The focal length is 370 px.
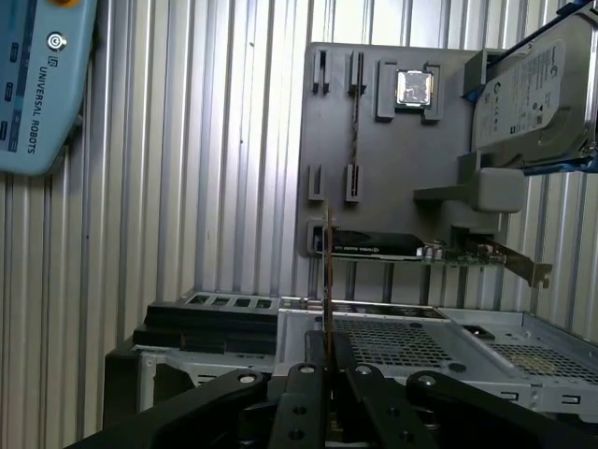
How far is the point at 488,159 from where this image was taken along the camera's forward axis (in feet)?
1.10

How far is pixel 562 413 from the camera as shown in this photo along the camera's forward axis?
22.7 centimetres

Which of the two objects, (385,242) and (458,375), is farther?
(385,242)

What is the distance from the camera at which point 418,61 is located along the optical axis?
36.2 cm

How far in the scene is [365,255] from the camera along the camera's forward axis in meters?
0.30

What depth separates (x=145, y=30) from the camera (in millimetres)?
367

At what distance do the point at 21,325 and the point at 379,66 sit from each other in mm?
454

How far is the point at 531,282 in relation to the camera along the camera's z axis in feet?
0.87

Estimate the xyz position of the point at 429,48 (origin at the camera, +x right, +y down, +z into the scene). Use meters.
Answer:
(0.129, -0.179, 0.364)

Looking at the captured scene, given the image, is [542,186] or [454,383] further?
[542,186]

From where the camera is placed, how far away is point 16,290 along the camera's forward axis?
0.38 meters

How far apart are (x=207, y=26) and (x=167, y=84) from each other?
2.78 inches

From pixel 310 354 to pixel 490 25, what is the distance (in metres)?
0.39

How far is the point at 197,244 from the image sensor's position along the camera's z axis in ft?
1.24

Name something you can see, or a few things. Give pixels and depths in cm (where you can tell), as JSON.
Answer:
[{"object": "ram", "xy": [327, 282]}, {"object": "grey plastic parts tray", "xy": [392, 168], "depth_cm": 36.9}]

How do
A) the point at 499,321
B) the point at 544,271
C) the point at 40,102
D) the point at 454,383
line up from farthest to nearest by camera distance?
the point at 499,321 > the point at 40,102 > the point at 544,271 > the point at 454,383

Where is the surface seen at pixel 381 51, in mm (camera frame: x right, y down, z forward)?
(81, -174, 363)

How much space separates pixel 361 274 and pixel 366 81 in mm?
193
